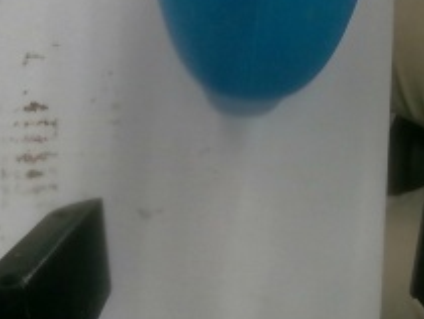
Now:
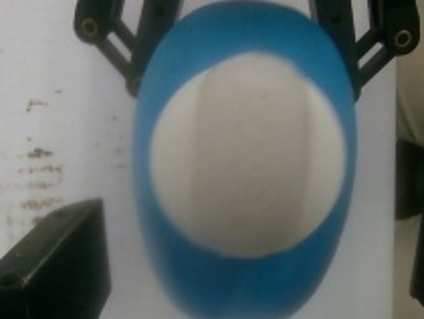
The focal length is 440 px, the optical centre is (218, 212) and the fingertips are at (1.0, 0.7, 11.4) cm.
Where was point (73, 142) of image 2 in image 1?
[69, 96]
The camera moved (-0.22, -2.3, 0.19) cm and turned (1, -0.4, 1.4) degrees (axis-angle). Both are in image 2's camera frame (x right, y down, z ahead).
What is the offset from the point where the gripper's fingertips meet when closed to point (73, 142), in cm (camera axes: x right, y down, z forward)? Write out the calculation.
Match in image 1: (69, 96)
Lens distortion: small
Without the rotation = (69, 96) rotated by (-1, 0.4, -1.4) degrees = (70, 108)
Parallax in y = 108 − 142 = -34 px
Pixels from centre = 108 − 212 = -104 px
Depth = (focal length × move down − pixels from centre × move ahead) ÷ parallax = (440 × (-2.3) − (-104) × 0.19) ÷ (-34) = (-1012 − (-19.76)) ÷ (-34) = -992.24 ÷ (-34) = 29.2 cm
Right of the camera = (x − centre x) × depth ÷ focal length = (73 − 218) × 29.2 ÷ 440 = -9.6 cm
Down from the camera = (y − centre y) × depth ÷ focal length = (142 − 212) × 29.2 ÷ 440 = -4.6 cm
From the fingertips = (right, down, depth) − fingertips = (-9.6, -4.6, 29.2) − (1.0, 0.7, 11.4) = (-10.6, -5.3, 17.8) cm
If I closed now, would that point be between the fingertips? no
